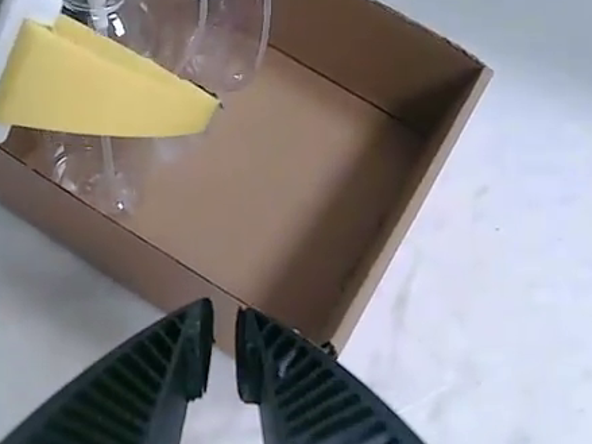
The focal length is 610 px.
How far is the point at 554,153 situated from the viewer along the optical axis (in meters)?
0.33

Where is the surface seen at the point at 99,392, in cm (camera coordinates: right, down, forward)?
(-3.3, 2.8, 10.0)

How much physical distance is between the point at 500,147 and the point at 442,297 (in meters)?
0.09

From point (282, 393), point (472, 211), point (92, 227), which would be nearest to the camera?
point (282, 393)

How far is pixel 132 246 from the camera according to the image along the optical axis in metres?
0.21

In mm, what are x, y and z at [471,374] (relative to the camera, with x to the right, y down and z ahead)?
(74, 65, 262)

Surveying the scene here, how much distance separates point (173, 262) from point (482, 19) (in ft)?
0.86

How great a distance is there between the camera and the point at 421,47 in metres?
0.27

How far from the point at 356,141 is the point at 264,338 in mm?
194

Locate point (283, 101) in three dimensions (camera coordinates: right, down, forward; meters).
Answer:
(-0.006, -0.060, 0.306)

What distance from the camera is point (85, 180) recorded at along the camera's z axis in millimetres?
254

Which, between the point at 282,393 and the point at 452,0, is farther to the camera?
the point at 452,0

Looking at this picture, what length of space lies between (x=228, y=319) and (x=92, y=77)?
0.10 metres

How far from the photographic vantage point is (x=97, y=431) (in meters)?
0.09

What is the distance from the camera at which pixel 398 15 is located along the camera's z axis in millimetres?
269

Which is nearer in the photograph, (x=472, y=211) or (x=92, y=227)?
(x=92, y=227)

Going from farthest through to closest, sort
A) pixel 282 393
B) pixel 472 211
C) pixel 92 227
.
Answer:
1. pixel 472 211
2. pixel 92 227
3. pixel 282 393

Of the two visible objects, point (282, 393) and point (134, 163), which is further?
point (134, 163)

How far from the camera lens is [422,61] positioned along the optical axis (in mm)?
279

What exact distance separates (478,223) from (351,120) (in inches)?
3.11

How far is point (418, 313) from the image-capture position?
27.1 cm

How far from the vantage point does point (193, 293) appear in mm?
216

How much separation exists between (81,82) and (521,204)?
229 millimetres
